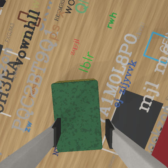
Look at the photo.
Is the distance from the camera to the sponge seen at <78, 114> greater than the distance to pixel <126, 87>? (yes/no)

no

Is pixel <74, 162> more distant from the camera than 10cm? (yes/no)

yes

